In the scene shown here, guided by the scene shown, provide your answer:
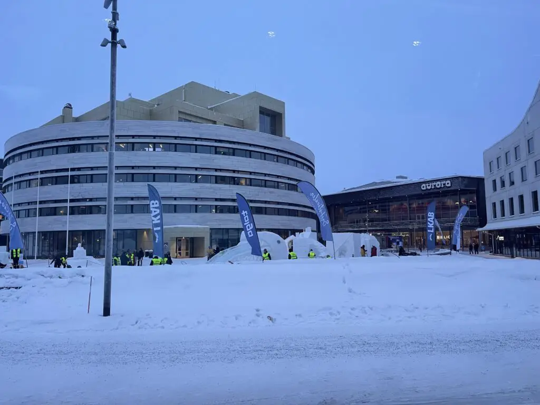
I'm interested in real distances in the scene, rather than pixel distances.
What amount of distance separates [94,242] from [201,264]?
39066 mm

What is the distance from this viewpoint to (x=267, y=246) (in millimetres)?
26547

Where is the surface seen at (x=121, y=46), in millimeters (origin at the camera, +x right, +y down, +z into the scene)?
(-3950, -4161, 10820)

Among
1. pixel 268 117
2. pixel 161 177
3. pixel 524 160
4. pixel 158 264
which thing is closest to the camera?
pixel 158 264

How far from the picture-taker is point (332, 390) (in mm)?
5773

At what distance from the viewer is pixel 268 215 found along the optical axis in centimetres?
5675

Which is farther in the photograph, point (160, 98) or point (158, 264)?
point (160, 98)

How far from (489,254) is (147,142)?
4249 centimetres

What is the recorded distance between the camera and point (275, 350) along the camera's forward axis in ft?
25.5

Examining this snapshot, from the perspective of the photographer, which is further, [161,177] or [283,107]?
[283,107]

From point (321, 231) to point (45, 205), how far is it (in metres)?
42.9

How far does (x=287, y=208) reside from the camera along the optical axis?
59.4 m

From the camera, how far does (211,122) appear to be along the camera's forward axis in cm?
6106

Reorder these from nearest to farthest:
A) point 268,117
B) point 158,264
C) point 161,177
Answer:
point 158,264
point 161,177
point 268,117

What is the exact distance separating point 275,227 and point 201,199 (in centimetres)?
1152

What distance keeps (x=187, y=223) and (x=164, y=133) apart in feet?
38.5

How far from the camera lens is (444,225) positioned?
69.4 meters

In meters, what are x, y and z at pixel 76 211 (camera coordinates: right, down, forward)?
(-24.23, 1.15, 50.84)

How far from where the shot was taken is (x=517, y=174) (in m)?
37.7

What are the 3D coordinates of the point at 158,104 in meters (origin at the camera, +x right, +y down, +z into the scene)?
(-17.86, -15.67, 65.12)

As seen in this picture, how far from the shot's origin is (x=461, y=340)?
8352 mm

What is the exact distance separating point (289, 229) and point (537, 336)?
51364 millimetres
